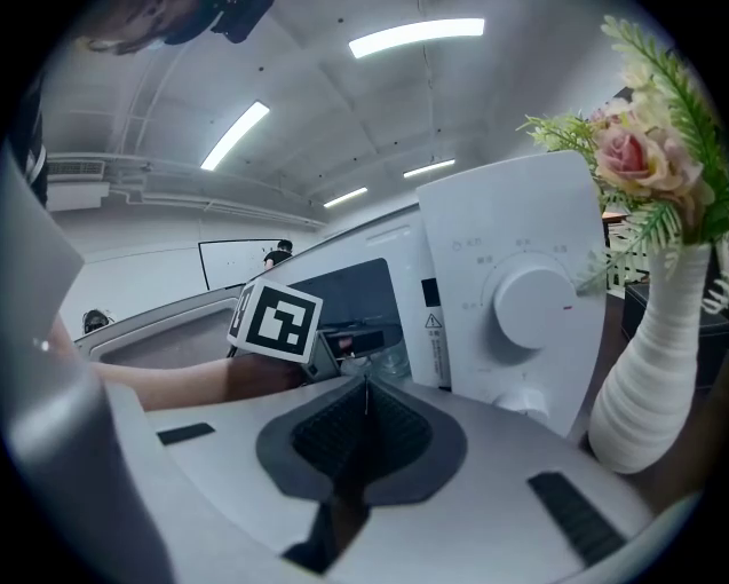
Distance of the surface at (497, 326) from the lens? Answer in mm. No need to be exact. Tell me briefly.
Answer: About 80 mm.
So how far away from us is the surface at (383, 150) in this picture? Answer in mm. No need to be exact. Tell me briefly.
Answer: I'd say 3753 mm.
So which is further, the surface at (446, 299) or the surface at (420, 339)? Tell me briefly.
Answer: It's the surface at (420, 339).
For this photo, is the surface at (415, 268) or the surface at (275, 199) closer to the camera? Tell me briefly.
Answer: The surface at (415, 268) is in front.
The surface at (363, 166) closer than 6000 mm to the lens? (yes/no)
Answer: yes
